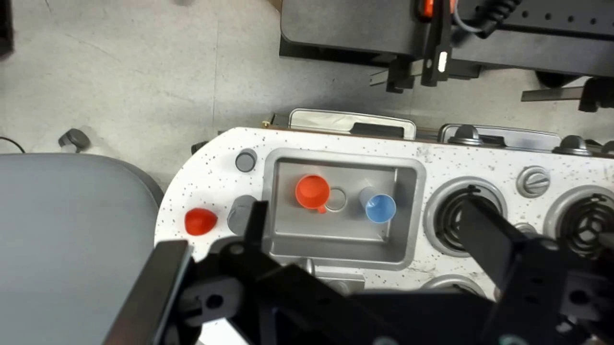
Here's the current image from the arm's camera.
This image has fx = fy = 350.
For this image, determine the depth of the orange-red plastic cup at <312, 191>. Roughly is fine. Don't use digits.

Fifty-seven centimetres

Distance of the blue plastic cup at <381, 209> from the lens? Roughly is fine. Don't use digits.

Fifty-five centimetres

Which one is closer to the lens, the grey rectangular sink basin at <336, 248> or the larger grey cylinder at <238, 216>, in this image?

The larger grey cylinder

